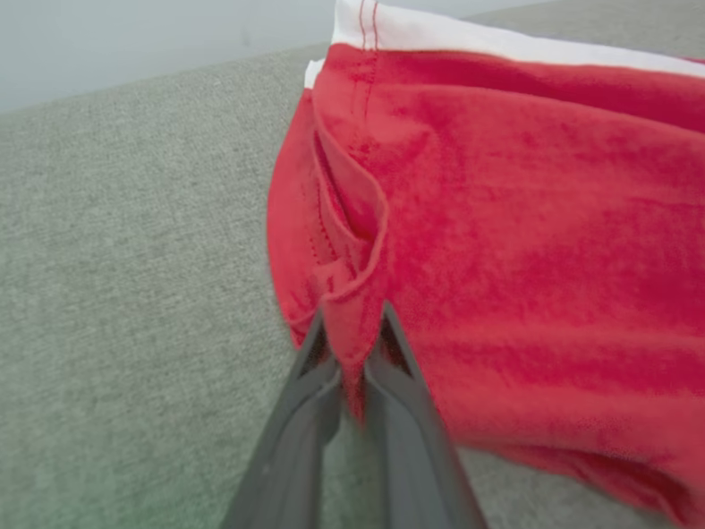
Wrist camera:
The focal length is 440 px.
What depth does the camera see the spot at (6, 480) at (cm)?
7.6 cm

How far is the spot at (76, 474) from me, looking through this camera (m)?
0.077 m

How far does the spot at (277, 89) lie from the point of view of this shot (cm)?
15.3 cm

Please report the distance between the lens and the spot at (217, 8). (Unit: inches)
11.4 in

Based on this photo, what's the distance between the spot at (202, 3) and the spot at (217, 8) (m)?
0.010 m

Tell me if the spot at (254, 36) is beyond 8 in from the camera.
yep

